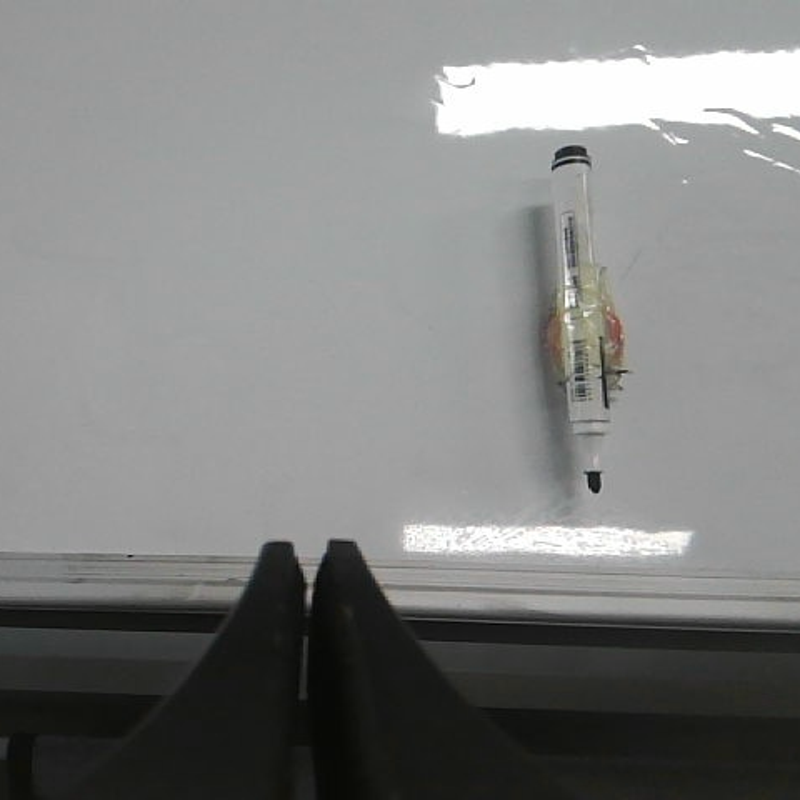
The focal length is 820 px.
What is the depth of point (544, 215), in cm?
35.6
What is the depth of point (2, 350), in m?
0.348
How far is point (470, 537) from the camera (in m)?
0.320
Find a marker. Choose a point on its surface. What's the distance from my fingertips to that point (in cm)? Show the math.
Where the fingertips would meet: pixel (306, 600), depth: about 11.6 cm
Marker: pixel (584, 324), depth: about 31.5 cm
Forward = object depth - fingertip depth = 31.5 - 11.6 = 19.9 cm
Right of the fingertips: about 10.5 cm
Down from the fingertips: about -4.9 cm
Total distance = sqrt(forward^2 + right^2 + down^2) = sqrt(19.9^2 + 10.5^2 + (-4.9)^2) = 23.0 cm
